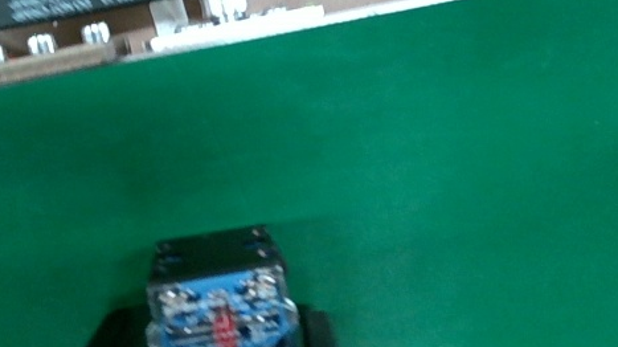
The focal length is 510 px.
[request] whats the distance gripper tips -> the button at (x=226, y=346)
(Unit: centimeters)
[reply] 4.2 centimeters
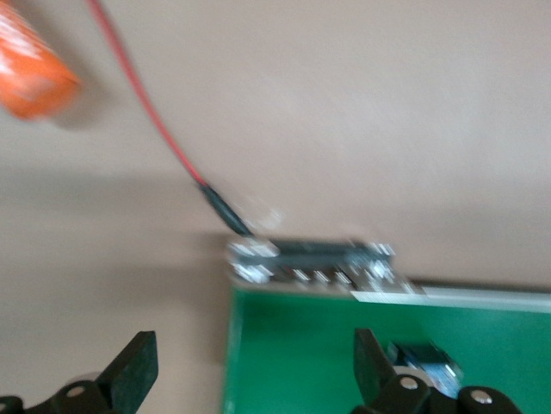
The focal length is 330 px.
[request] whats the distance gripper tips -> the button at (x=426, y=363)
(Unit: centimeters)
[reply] 12.7 centimeters
